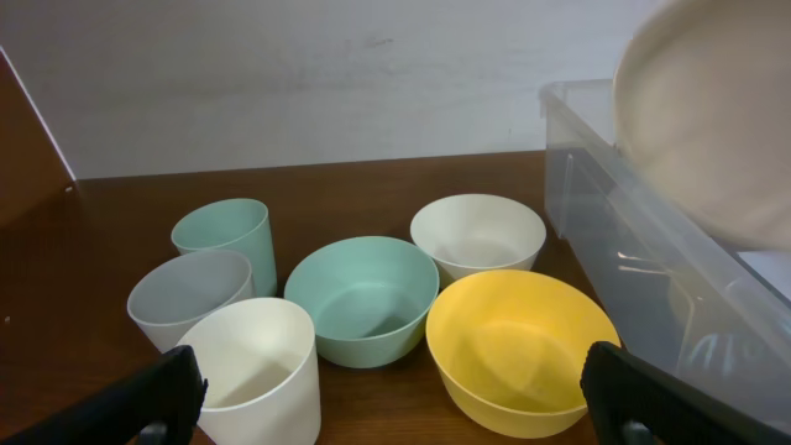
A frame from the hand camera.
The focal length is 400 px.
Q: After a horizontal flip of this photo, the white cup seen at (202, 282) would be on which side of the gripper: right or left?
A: Right.
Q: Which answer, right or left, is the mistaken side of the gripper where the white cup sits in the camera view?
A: Right.
